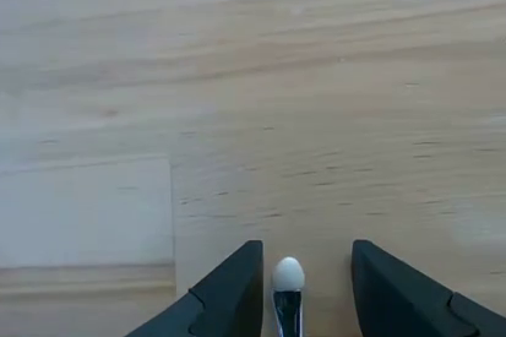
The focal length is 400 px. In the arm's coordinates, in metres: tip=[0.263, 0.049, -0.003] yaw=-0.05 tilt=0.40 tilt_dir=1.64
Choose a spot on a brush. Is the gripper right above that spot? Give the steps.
Brush: pixel (289, 273)
Where the gripper would land: (312, 259)
Offset right in the picture ~ -0.007 m
Offset up in the picture ~ -0.004 m
Picture right, in the arm's axes = (cos(yaw), sin(yaw)) = (cos(-0.05), sin(-0.05)) = (0.999, -0.050)
Picture up, in the arm's axes = (-sin(yaw), cos(yaw)) = (0.050, 0.999)
Move = offset right * picture right + offset up * picture up = -0.007 * (0.999, -0.050) + (-0.004) * (0.050, 0.999) = (-0.007, -0.004) m
Goal = tip + move = (0.263, 0.049) + (-0.007, -0.004) = (0.256, 0.045) m
Distance to move = sqrt((-0.007)**2 + (-0.004)**2) = 0.008 m
Lined up (within 0.02 m)? 0.008 < 0.02, so yes
